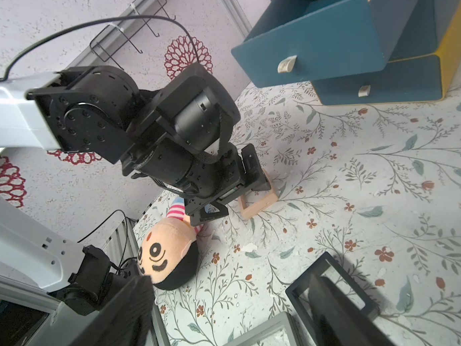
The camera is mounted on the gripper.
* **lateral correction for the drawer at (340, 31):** 3.8in to the right.
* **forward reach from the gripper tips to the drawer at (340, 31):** 6.6in.
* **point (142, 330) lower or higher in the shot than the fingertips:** Lower.
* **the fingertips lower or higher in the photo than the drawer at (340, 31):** Lower.
